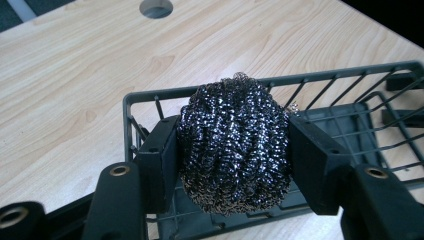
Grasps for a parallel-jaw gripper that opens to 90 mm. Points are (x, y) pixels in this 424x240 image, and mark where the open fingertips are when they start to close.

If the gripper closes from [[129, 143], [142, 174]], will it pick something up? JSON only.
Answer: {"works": false, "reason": "finger_hits_object"}

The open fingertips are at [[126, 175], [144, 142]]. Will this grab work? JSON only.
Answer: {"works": false, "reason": "finger_hits_object"}

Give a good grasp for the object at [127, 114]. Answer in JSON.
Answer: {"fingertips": [[120, 106], [173, 135]]}

